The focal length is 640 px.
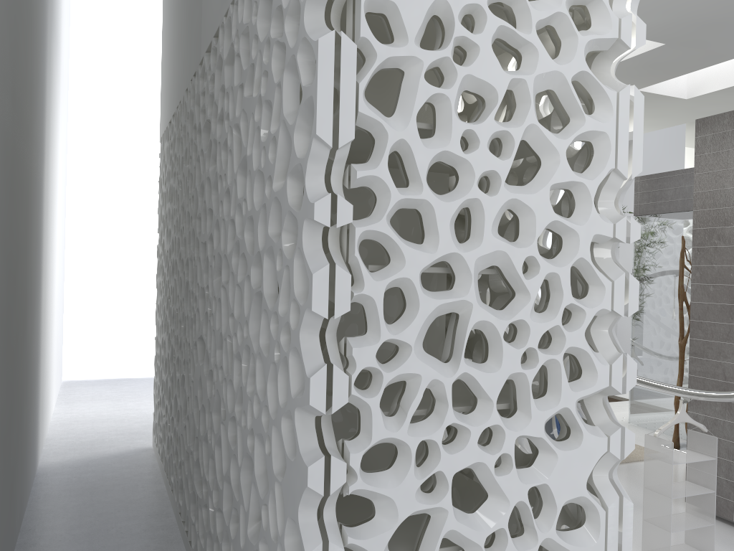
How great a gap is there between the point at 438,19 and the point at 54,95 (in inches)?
238

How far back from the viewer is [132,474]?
5582 mm

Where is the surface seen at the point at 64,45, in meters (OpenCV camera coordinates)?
(-4.09, -3.11, 8.61)

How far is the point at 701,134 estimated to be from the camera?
4597 millimetres

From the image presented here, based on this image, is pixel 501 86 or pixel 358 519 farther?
pixel 358 519

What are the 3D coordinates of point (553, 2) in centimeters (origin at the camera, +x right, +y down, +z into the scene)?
(64, -94, 218)

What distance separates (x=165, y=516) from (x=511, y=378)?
3486 millimetres

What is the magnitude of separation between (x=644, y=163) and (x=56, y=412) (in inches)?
468

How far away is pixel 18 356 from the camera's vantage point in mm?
4026

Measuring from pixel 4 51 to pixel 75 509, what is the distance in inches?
130

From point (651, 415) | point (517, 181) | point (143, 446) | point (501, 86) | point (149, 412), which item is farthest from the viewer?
point (149, 412)

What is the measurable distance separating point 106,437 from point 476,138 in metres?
6.06

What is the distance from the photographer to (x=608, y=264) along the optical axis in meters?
2.35

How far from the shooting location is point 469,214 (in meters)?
2.18

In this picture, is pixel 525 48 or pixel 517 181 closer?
pixel 525 48

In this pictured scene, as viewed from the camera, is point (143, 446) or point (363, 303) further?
point (143, 446)

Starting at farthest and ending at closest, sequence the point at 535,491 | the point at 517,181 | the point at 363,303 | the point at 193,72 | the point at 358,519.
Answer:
the point at 193,72 → the point at 517,181 → the point at 358,519 → the point at 535,491 → the point at 363,303

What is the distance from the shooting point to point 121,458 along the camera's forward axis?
6.03m

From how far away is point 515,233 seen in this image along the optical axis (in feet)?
7.40

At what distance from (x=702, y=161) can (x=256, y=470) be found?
3894 mm

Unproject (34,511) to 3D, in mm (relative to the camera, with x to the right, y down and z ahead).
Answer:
(-2461, 1740, 4698)

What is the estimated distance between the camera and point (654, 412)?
701 centimetres

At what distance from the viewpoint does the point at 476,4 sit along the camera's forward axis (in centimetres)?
204
